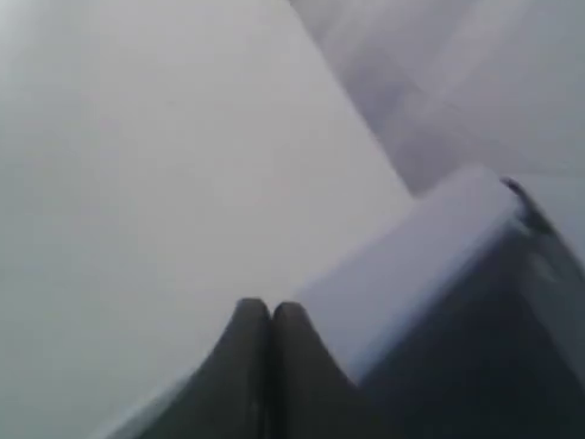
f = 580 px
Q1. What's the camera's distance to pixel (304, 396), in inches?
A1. The camera is separated from pixel (304, 396) by 3.3 in.

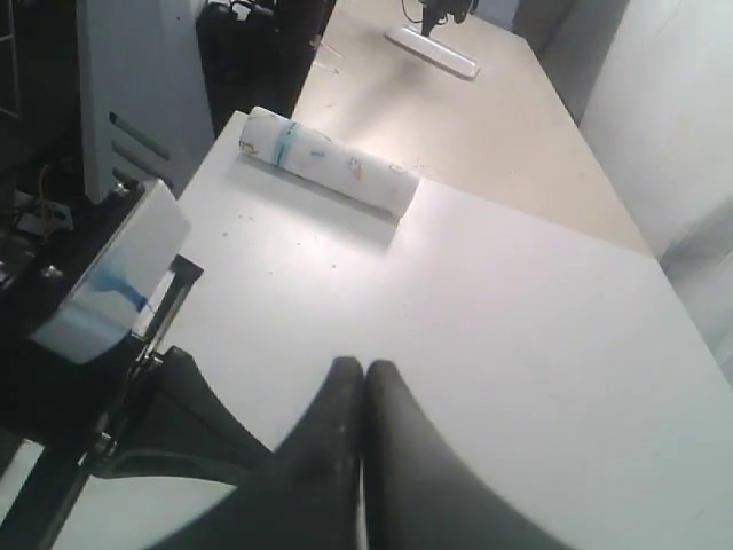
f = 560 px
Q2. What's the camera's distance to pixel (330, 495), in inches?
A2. The camera is separated from pixel (330, 495) by 2.7 in.

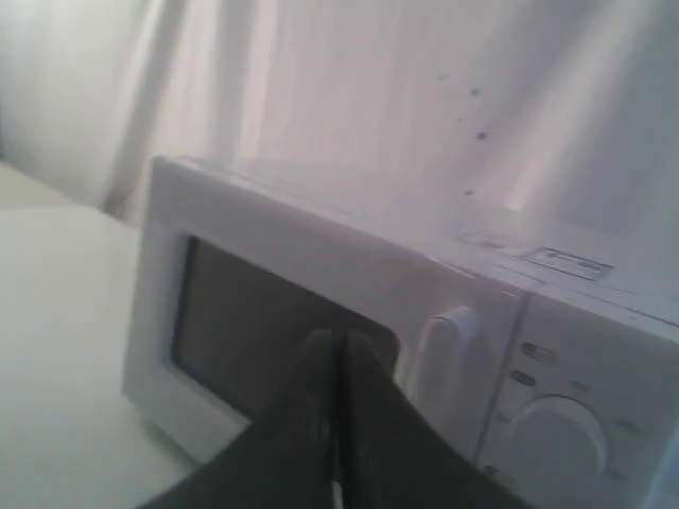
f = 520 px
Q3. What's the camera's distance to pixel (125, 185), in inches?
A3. The camera is separated from pixel (125, 185) by 49.2 in.

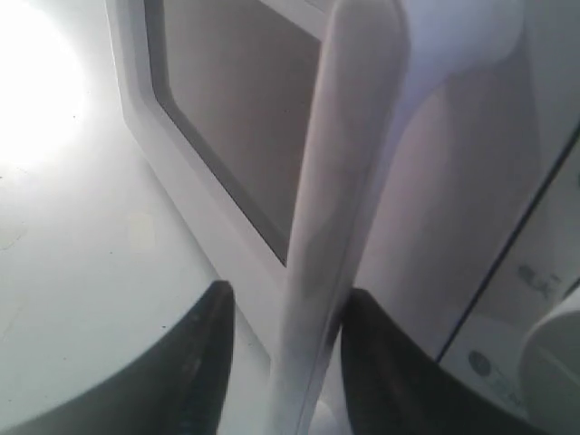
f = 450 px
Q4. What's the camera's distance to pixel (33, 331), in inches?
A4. The camera is separated from pixel (33, 331) by 10.4 in.

